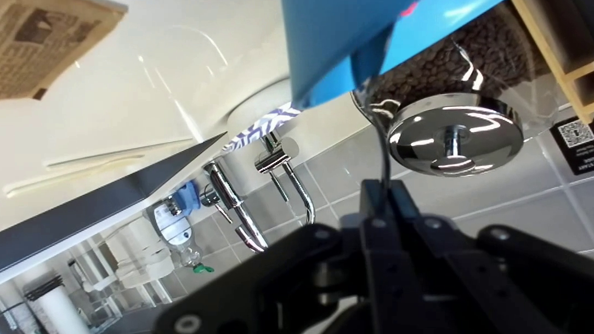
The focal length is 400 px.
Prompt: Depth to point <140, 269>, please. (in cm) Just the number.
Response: 131.9

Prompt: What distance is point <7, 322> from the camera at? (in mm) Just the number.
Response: 2220

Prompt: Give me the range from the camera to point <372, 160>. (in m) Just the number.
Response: 0.717

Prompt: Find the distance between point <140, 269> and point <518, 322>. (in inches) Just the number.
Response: 54.8

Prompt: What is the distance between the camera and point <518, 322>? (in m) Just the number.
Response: 0.076

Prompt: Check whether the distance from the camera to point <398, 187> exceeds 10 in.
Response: no

